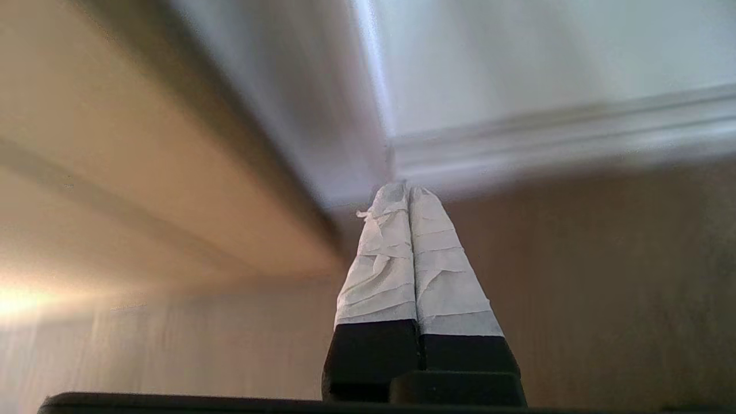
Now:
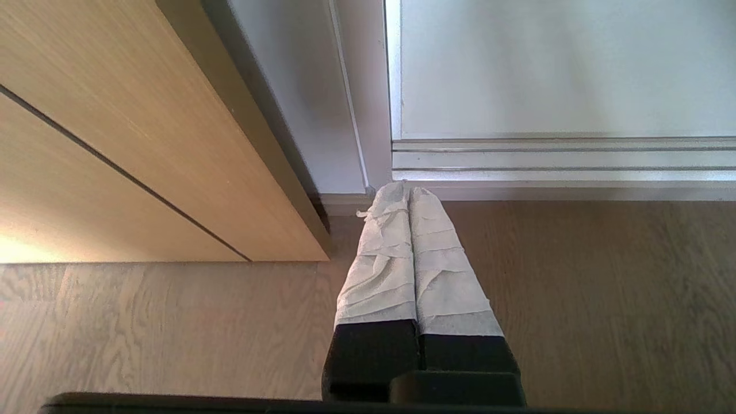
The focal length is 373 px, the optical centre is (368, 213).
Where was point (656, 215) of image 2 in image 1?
[666, 176]
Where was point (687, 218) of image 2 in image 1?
[699, 174]
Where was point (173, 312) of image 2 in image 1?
[198, 335]
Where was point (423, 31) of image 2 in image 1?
[405, 27]
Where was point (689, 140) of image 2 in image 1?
[690, 95]
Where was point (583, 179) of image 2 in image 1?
[585, 151]
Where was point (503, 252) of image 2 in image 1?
[514, 234]
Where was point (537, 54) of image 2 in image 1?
[522, 33]
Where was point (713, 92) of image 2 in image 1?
[709, 43]
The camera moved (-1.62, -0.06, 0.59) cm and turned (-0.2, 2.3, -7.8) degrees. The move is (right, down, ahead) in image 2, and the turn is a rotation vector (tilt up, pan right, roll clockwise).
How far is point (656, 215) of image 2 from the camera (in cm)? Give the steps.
Same point in image 1: (666, 176)
Lens distortion: small
Without the rotation = (666, 176) rotated by (0.2, -2.3, 7.8) degrees = (645, 214)
Parallax in x = 645 - 656 = -11 px
Pixels from centre = 645 - 368 = 277 px
Depth = (focal length * move right - pixels from centre * move ahead) / parallax = (373 * (-1.62) - 277 * 0.59) / (-11) = (-604.26 - 163.43) / (-11) = -767.69 / (-11) = 69.8 cm
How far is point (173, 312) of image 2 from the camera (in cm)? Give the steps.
Same point in image 1: (198, 335)
Lens distortion: small
Without the rotation = (198, 335) rotated by (0.2, -2.3, 7.8) degrees = (164, 310)
Parallax in x = 164 - 173 = -9 px, too small to triangulate
Estimated depth ~ 64.0 cm
